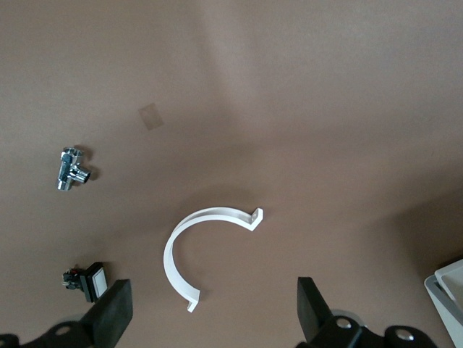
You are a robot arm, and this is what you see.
Question: Would the hand remain short of the small white bracket following a 30 cm forward move along its axis?
Answer: No

